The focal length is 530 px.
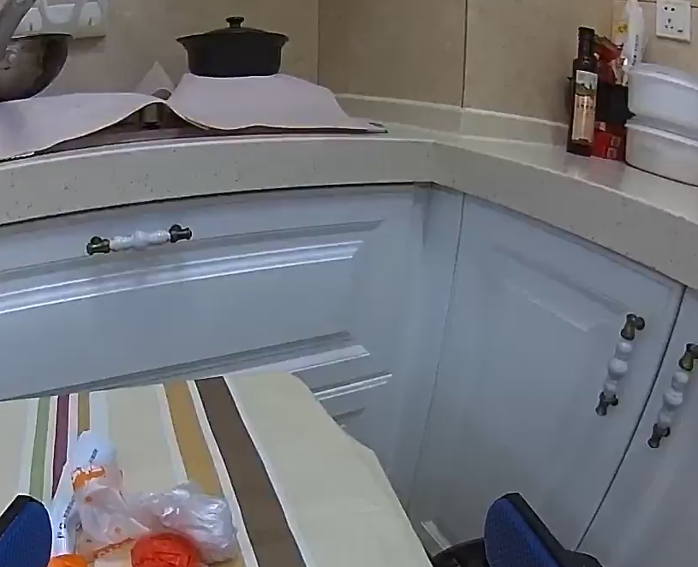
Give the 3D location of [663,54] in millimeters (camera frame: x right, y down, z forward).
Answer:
(664, -491, 882)

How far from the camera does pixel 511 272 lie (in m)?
0.661

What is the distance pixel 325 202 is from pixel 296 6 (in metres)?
0.712

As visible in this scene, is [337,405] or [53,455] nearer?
[53,455]

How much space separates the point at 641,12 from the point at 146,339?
108.8cm

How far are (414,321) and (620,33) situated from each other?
0.753 m

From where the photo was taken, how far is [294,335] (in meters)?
0.729

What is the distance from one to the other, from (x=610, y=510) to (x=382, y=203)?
0.498 metres

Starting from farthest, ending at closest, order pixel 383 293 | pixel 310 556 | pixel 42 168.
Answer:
pixel 383 293 > pixel 42 168 > pixel 310 556

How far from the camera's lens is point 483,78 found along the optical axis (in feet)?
2.728

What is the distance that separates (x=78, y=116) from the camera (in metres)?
0.544

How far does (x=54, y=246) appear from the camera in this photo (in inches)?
20.04

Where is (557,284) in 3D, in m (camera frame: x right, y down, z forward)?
(0.249, -0.005, 0.595)

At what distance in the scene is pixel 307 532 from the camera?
334mm

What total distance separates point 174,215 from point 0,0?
28.36 inches

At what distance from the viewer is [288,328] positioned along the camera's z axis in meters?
0.719

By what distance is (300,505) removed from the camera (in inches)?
14.07

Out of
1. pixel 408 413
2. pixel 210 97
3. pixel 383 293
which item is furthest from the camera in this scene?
pixel 408 413

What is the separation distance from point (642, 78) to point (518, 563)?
945mm

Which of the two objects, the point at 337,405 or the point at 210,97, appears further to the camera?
the point at 337,405

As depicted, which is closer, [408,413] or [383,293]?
[383,293]

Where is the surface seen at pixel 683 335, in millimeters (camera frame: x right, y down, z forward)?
(341, 39, 456)

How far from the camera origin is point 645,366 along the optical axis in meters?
0.494
